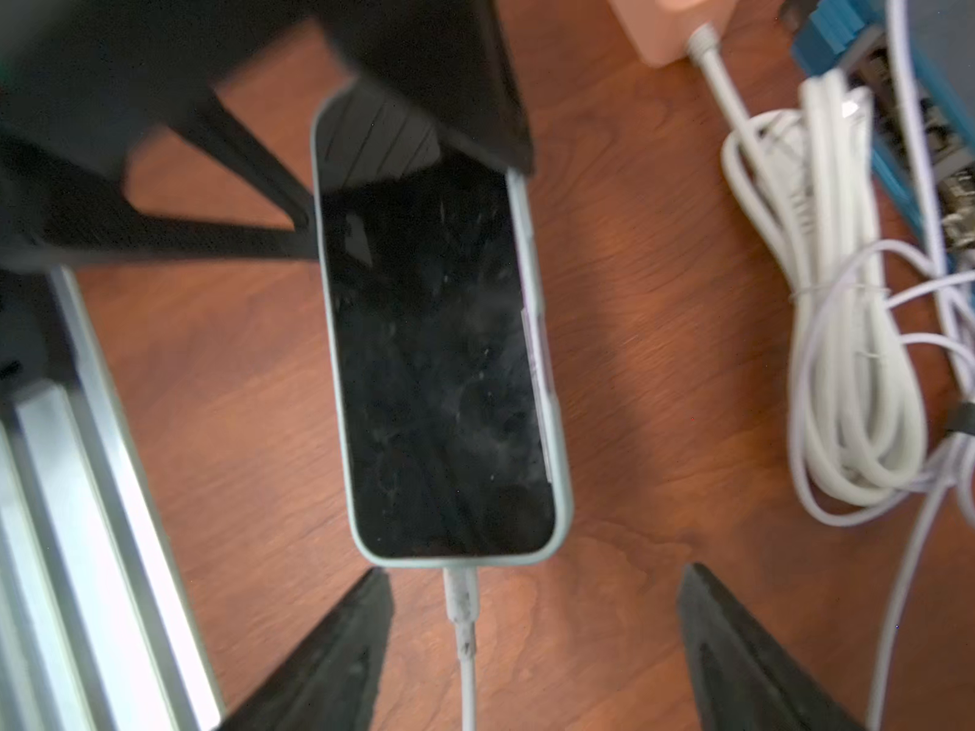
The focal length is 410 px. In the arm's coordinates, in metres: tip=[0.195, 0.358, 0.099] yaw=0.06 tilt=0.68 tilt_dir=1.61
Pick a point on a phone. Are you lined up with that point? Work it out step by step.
Phone: pixel (450, 420)
Where the gripper would land, going straight down: (539, 529)
Offset right in the picture ≈ -0.028 m
Offset up in the picture ≈ 0.039 m
Picture right, in the arm's axes = (cos(yaw), sin(yaw)) = (cos(0.06), sin(0.06)) = (0.998, 0.060)
Picture up, in the arm's axes = (-sin(yaw), cos(yaw)) = (-0.060, 0.998)
Move = offset right × picture right + offset up × picture up = -0.028 × (0.998, 0.060) + 0.039 × (-0.060, 0.998) = (-0.030, 0.037) m
New position = tip + move = (0.195, 0.358) + (-0.030, 0.037) = (0.165, 0.395) m
Length of the move = √((-0.030)² + 0.037²) = 0.048 m
Lined up (within 0.02 m)? 0.048 ≥ 0.02, so no
